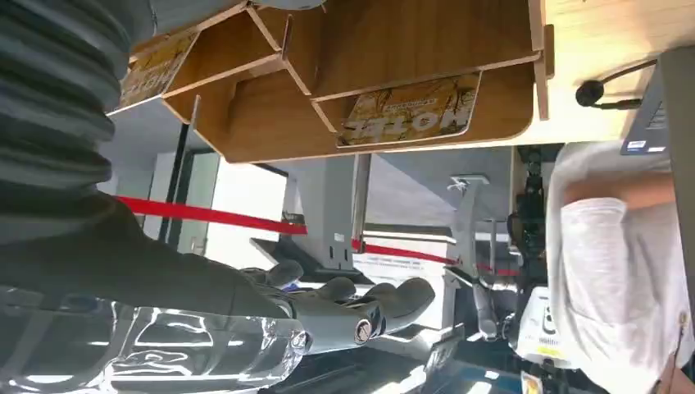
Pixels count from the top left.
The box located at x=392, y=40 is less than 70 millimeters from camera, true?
No
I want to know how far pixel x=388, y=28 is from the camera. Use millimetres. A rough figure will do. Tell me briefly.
160 millimeters or so.
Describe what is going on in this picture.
A robot's dark gray and shiny arm and hand reach in from the left, near a wooden compartment box holding printed cards. The view looks turned on its side or upside down, with a red strap and gray equipment in the background. Someone in light-colored clothing is partly visible at the right.
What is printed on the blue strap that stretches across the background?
The strap is red, with no visible print.
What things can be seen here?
A robotic hand and arm, a wooden box with compartments, printed cards, a red strap, a black cable, gray equipment and part of a person.
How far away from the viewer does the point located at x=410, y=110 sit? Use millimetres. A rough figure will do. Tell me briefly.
I'd say 140 millimeters.
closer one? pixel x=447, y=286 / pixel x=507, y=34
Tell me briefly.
Closer: pixel x=507, y=34
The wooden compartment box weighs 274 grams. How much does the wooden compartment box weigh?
The wooden compartment box weighs 274 grams.
